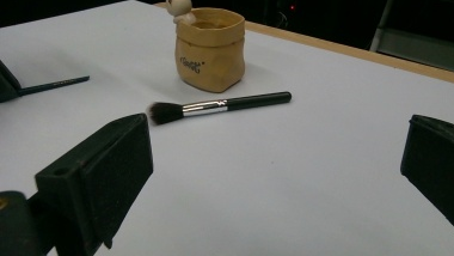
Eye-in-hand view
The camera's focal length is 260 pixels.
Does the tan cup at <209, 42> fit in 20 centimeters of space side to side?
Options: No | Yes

Yes

